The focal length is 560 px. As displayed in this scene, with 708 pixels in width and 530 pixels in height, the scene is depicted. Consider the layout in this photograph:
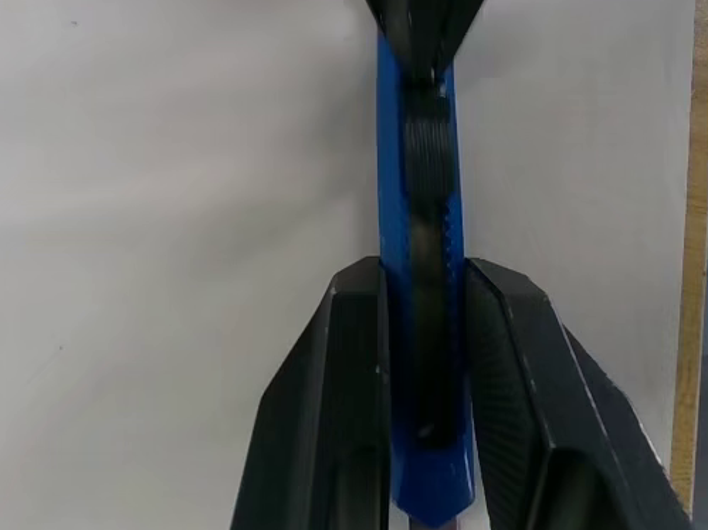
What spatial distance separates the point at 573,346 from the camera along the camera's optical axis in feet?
0.232

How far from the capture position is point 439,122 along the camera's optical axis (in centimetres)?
9.4

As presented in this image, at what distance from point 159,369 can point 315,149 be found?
0.164 feet

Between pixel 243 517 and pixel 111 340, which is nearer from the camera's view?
pixel 243 517

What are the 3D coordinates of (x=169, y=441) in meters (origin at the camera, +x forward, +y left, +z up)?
(0.103, 0.033, -0.031)

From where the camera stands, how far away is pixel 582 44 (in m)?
0.111

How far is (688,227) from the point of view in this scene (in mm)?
103

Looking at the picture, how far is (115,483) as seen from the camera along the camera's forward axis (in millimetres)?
103

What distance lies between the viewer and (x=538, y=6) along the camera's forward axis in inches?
4.43

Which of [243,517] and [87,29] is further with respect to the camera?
[87,29]

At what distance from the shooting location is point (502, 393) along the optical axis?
70 mm

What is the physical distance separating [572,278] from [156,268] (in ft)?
0.257

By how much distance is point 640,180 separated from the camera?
106 mm

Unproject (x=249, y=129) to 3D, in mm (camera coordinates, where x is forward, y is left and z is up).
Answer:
(110, 20, 27)

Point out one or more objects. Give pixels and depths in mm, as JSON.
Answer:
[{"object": "blue cutter", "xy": [417, 320], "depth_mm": 90}]

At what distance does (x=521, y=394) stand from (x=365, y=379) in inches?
0.71

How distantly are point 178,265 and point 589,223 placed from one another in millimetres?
79
